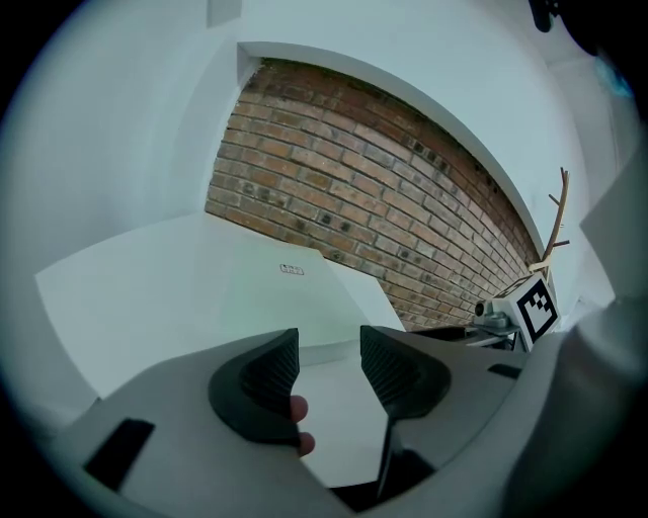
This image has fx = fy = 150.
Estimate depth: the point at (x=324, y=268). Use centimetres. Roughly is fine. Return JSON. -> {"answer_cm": 38}
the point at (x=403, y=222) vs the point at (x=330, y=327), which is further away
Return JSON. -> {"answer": "point at (x=403, y=222)"}
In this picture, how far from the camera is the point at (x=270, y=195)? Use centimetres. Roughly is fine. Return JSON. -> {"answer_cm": 52}
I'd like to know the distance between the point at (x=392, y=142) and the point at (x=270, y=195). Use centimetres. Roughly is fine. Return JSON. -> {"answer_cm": 49}
